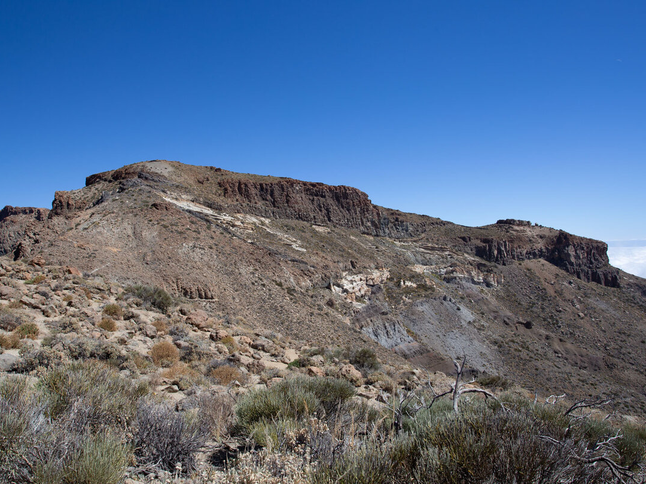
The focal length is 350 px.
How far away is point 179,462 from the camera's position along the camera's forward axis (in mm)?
3664

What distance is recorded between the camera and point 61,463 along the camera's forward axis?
2647 mm

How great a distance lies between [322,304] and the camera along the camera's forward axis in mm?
27016

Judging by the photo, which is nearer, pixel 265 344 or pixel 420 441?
pixel 420 441

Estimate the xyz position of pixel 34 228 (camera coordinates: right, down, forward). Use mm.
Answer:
(-16797, -768, 19340)

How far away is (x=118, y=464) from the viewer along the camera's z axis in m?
2.93

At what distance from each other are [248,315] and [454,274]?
118 feet

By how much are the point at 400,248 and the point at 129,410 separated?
167 feet

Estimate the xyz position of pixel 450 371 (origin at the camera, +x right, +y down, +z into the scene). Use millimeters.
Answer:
(9240, 9571, 26684)

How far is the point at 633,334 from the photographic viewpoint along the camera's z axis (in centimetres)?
4690

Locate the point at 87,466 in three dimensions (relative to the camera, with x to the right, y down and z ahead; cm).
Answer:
(-188, 179, 267)

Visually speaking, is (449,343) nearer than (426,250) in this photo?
Yes

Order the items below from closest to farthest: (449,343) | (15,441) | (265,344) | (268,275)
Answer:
(15,441) → (265,344) → (268,275) → (449,343)

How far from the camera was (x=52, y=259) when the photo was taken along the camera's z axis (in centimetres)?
1593

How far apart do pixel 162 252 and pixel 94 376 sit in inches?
689

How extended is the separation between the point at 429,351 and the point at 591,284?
46070 mm

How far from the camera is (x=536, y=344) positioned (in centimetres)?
3867

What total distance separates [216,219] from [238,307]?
1207cm

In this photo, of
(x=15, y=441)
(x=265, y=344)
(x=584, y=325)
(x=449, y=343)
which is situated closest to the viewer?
(x=15, y=441)

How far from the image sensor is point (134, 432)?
3.78 m

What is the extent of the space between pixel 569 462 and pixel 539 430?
1.57 feet

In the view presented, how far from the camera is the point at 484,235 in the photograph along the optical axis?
205ft

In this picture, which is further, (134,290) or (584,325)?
(584,325)
